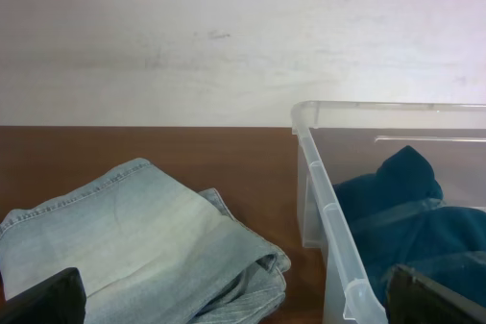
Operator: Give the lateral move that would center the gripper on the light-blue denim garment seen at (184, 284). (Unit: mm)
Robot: 42 to the left
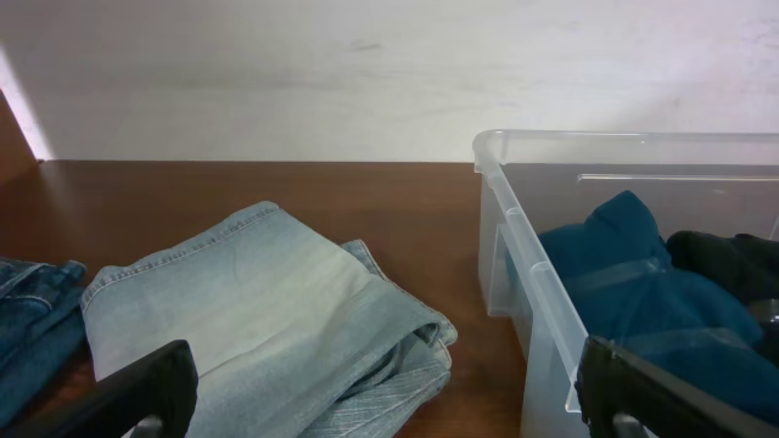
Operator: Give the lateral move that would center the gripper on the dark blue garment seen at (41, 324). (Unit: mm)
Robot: 248 to the left
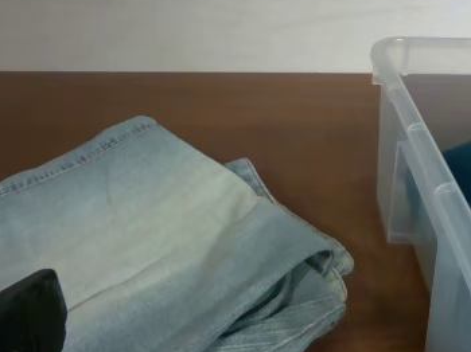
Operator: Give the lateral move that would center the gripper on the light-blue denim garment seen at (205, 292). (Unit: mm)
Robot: 42 to the left
